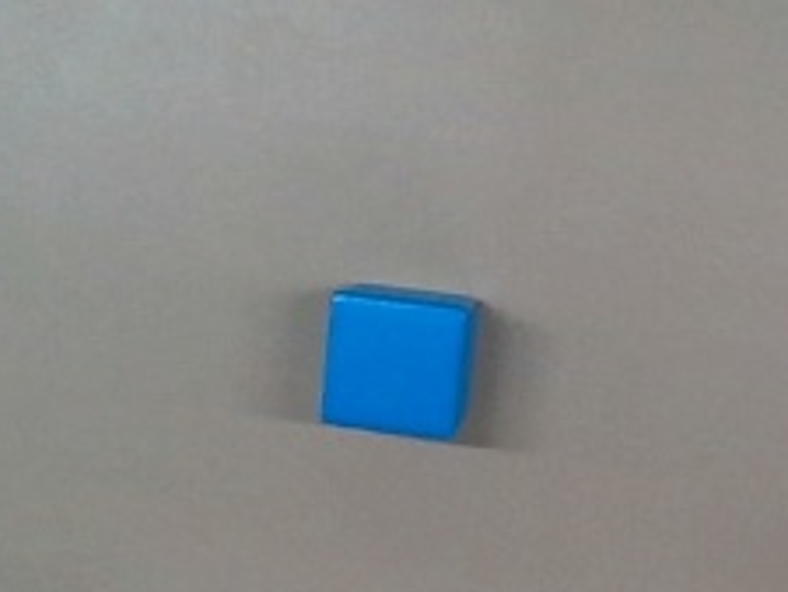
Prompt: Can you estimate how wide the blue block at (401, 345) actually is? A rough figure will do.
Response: about 2 in

